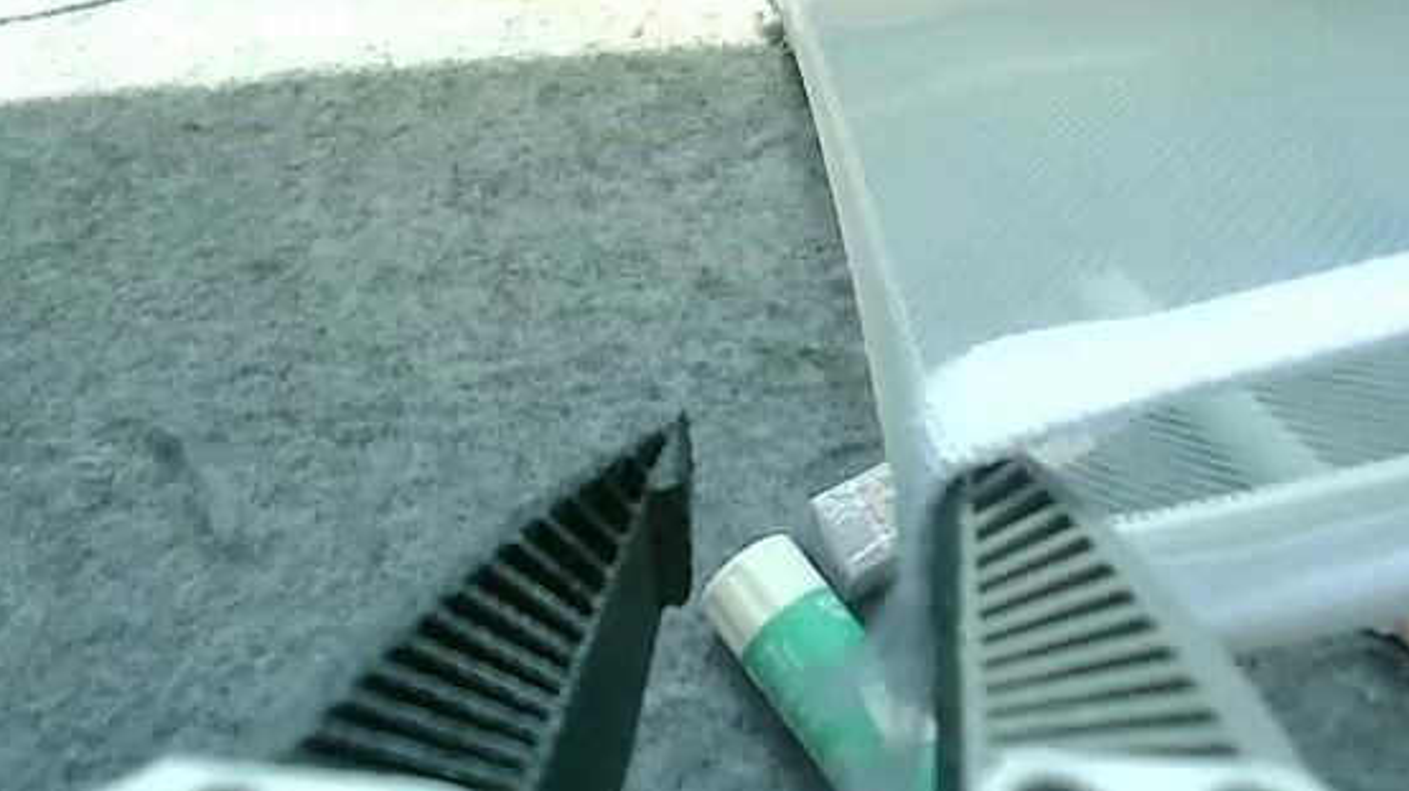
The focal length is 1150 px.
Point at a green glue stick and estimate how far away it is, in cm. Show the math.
Pixel: (776, 611)
Edges: (804, 744), (879, 688)
Apparent span = √((879 - 804)² + (744 - 688)²) = 94 px
Actual span ≈ 1.5 cm
Depth = focal length × actual span / apparent span = 1150 × 1.5 / 94 = 18.4 cm
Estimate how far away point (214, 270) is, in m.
0.256
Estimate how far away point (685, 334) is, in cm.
23.9
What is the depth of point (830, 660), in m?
0.180
